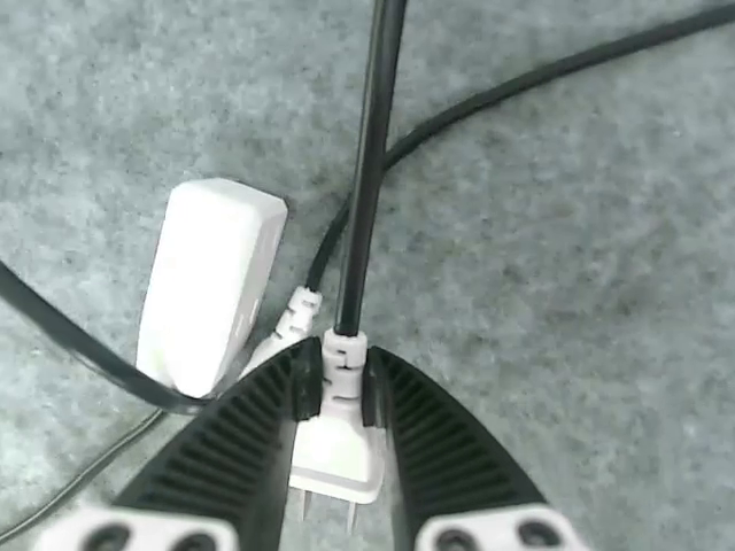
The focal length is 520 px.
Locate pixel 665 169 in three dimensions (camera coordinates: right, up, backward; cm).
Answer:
(7.4, 2.4, -12.7)

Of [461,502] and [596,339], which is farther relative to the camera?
[596,339]

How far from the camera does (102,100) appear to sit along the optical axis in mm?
142

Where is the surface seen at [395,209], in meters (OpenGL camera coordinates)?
(0.009, 0.016, -0.138)

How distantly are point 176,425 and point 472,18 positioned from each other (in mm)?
140

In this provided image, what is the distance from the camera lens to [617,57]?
123 mm

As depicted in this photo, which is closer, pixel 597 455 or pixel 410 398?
pixel 410 398

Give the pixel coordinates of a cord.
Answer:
(70, 332)

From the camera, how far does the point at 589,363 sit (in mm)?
139

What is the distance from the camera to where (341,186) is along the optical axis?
0.14 m

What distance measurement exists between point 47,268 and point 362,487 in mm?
111

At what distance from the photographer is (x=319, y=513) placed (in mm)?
160

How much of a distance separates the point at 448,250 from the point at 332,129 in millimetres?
44

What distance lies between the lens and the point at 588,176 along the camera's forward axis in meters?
0.13

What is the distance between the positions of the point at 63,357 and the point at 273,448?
99 millimetres

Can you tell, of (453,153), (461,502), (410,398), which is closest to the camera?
(461,502)

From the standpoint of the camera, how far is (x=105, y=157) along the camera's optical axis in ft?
0.48

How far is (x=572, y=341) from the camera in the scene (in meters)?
0.14
